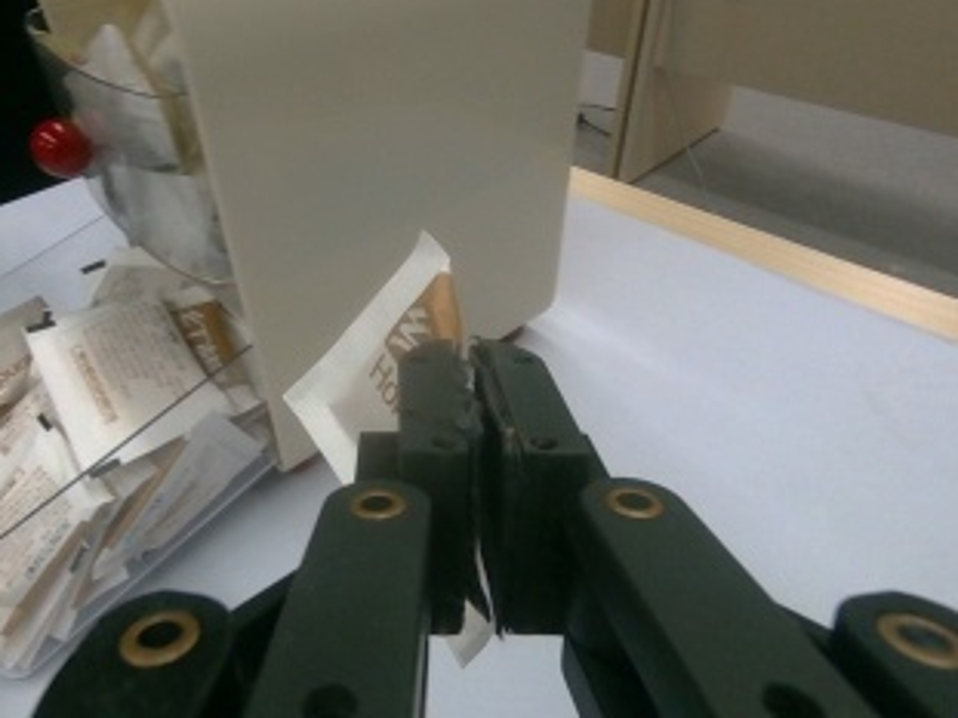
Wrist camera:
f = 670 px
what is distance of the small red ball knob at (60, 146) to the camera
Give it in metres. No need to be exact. about 0.20 metres
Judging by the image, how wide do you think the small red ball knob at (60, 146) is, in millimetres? about 17 millimetres
